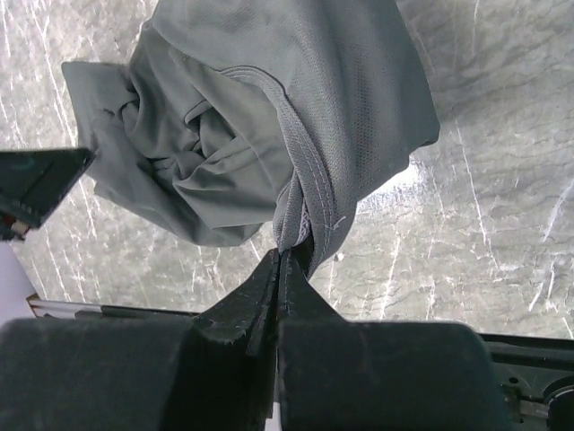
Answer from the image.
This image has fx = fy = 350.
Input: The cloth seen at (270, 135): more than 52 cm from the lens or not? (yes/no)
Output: No
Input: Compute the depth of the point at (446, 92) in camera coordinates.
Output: Roughly 22.3 cm.
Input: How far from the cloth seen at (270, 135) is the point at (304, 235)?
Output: approx 14.5 cm
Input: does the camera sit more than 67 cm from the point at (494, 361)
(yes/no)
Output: No
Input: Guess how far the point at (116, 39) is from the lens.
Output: Somewhere near 33.7 cm.
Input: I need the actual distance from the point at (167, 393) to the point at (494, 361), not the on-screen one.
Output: Roughly 31.0 cm in a straight line.
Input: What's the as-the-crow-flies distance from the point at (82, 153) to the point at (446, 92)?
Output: Around 30.2 cm.
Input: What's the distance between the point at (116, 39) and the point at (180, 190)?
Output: Close to 16.6 cm.
